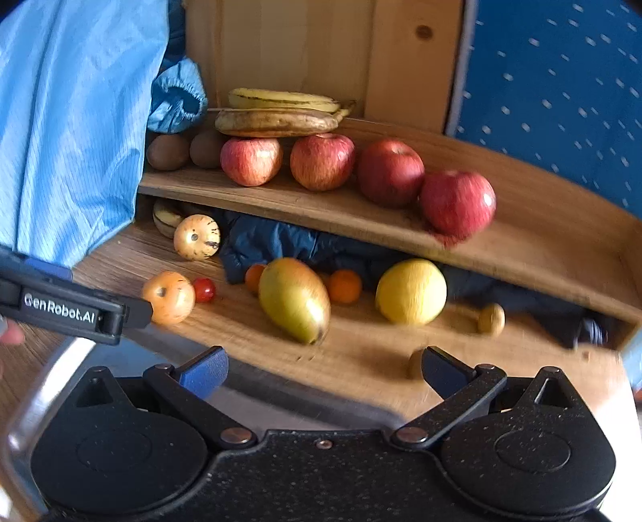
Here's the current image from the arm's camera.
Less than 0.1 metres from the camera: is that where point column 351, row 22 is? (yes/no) no
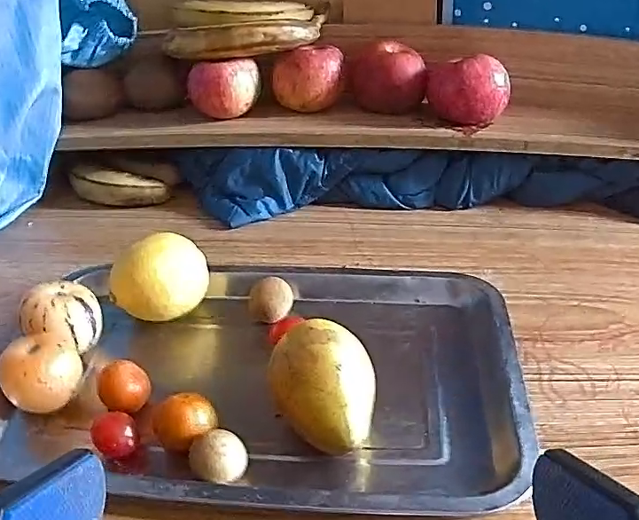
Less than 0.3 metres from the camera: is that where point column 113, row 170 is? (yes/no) no
